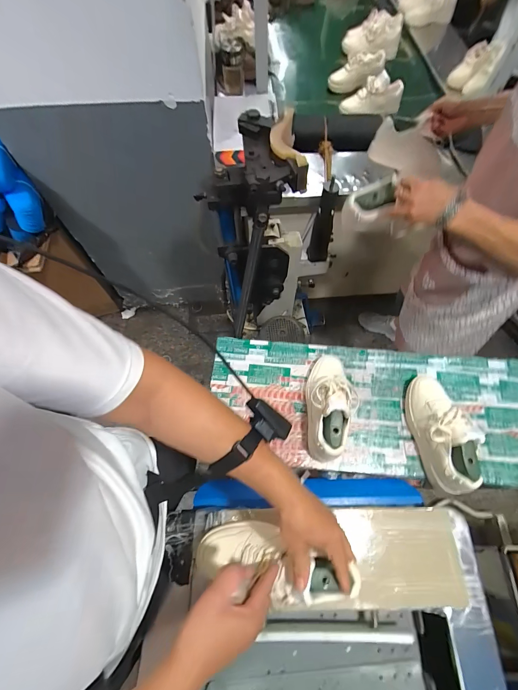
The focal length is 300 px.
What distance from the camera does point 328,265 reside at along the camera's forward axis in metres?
0.984

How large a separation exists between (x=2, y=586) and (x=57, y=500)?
59mm

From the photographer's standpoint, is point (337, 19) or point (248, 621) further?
point (337, 19)

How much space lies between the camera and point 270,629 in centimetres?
48.9

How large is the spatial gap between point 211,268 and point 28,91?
30.83 inches

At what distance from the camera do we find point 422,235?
1.130 metres

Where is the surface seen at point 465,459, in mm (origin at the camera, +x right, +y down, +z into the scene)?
(412, 230, 565)

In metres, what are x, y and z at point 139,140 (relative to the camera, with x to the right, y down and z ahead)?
(-0.410, -0.700, 1.093)

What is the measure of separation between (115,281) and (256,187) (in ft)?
3.809

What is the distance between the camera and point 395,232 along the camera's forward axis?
2.365ft

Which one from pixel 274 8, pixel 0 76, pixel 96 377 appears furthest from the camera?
pixel 274 8

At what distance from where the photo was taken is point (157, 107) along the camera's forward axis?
92.5 cm

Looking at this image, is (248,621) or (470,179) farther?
(470,179)

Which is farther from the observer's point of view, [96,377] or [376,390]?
[376,390]

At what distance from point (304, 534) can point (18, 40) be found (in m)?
1.208

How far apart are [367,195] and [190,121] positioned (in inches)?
24.70

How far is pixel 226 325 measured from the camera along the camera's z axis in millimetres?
1606

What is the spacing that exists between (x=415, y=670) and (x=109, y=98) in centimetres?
148.5

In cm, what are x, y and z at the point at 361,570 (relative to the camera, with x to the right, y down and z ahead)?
(18.7, 41.0, 50.9)

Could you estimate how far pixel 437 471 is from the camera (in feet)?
1.970

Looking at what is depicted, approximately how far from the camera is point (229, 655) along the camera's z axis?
0.319 m

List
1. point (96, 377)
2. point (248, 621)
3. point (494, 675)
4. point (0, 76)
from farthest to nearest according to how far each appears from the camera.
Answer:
point (0, 76) → point (494, 675) → point (248, 621) → point (96, 377)

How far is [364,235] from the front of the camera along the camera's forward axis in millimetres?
1170
